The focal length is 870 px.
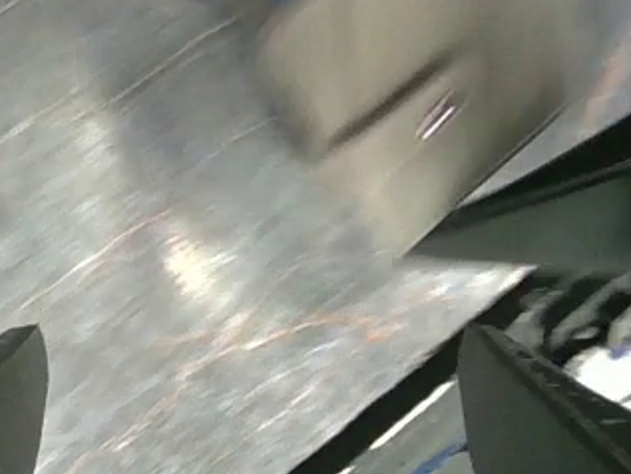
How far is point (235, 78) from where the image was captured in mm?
180

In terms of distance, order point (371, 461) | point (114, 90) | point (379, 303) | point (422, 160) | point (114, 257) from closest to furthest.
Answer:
point (114, 90) → point (114, 257) → point (422, 160) → point (379, 303) → point (371, 461)

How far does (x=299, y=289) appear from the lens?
0.806 ft

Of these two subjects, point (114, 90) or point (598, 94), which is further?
point (598, 94)

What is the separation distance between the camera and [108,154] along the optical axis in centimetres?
16.9

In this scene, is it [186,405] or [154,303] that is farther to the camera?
[186,405]

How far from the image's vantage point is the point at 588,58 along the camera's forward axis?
27.6 cm

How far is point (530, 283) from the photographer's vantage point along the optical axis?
364 millimetres

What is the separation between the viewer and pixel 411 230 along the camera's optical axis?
23.3cm

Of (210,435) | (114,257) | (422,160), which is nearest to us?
(114,257)

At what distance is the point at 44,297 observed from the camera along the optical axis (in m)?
0.18

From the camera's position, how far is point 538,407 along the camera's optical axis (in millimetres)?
107

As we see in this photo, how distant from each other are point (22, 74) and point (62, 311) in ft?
0.20

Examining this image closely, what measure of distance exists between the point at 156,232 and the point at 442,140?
72 millimetres

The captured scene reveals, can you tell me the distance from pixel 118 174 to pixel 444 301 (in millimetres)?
169

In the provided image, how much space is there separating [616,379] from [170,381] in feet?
1.05

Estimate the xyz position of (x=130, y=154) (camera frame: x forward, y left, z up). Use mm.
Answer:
(173, 38, 17)

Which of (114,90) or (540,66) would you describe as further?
(540,66)

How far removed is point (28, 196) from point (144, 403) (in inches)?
3.37

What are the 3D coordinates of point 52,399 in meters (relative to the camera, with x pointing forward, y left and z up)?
(0.203, 0.063, -0.039)

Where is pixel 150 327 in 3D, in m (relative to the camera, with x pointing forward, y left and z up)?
(0.211, 0.041, -0.022)

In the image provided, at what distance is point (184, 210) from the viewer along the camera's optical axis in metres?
0.19

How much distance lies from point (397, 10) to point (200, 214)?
0.209ft
